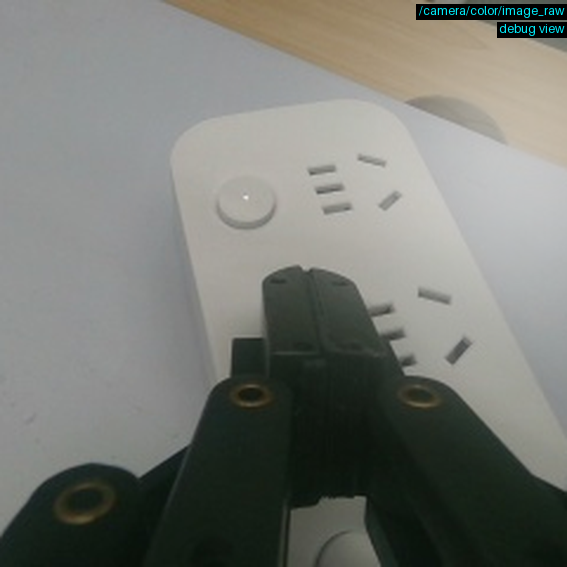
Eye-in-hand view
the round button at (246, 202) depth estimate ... 126 millimetres.
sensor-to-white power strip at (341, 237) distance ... 126 millimetres.
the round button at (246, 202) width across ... 15 millimetres.
